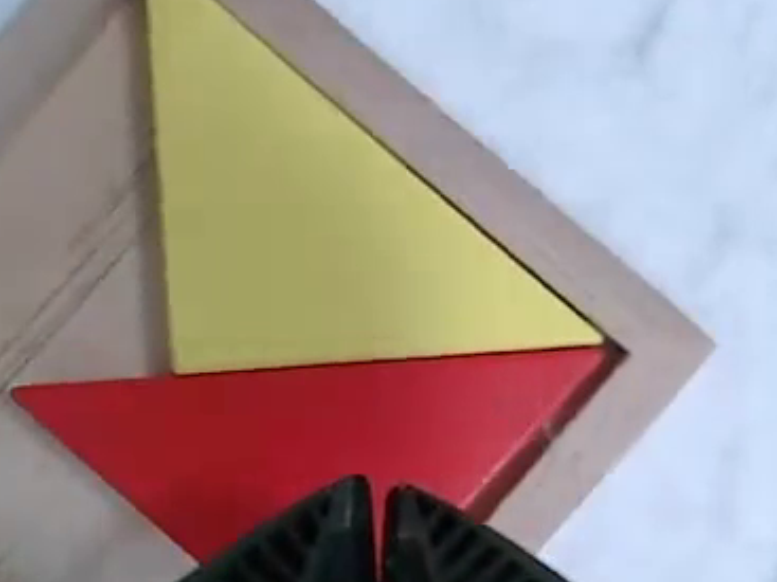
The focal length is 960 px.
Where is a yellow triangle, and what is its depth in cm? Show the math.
Pixel: (310, 246)
Opposite edges: (177, 370), (375, 141)
Size in pixels = sqrt((375 - 177)^2 + (370 - 141)^2) = 303 px
Physical size: about 5.4 cm
Depth = focal length * physical size / size in pixels = 960 * 5.4 / 303 = 17.1 cm
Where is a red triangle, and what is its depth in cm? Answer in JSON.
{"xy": [217, 451], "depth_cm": 17.1}
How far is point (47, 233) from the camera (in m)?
0.176
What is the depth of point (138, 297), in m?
0.176
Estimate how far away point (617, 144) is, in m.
0.176
